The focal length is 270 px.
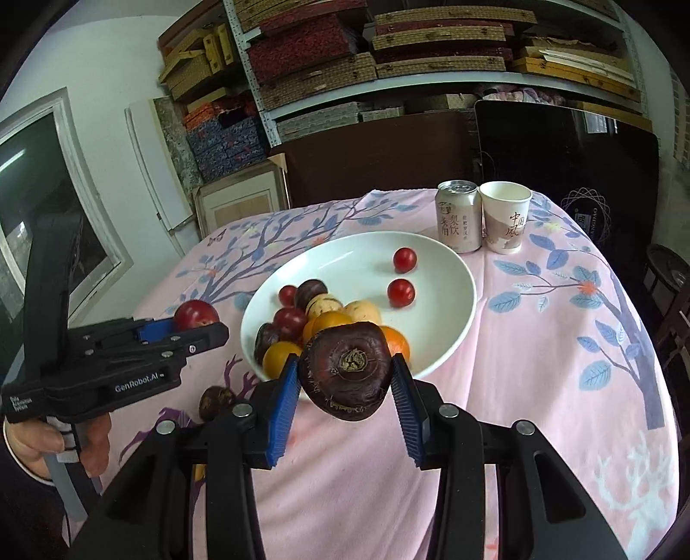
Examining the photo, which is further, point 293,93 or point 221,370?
point 293,93

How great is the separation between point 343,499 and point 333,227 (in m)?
0.43

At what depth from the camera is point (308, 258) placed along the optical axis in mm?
370

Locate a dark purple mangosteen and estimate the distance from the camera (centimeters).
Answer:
(346, 371), 10.6 centimeters

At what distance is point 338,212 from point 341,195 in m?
0.69

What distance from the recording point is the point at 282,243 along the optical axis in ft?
1.65

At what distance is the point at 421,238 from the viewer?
1.073ft

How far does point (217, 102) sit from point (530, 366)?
5.791 ft

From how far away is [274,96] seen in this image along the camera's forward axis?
36.26 inches

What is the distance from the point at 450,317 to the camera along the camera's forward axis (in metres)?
0.24

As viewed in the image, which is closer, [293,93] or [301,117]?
[293,93]

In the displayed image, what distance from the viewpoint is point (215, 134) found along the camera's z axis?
1.18 m

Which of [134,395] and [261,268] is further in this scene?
[261,268]

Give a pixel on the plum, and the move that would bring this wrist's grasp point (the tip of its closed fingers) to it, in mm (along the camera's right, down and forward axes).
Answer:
(195, 314), offset (-117, -21, 51)

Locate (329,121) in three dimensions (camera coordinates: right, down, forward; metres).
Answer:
(-0.079, -0.770, 1.004)

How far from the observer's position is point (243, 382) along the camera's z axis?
261 millimetres

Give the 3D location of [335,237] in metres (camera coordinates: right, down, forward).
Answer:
(-0.019, -0.098, 0.454)

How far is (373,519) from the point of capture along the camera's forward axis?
13.4cm

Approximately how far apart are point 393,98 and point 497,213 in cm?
104.4

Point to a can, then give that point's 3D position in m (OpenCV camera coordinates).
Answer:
(459, 216), at (0.141, -0.098, 0.303)
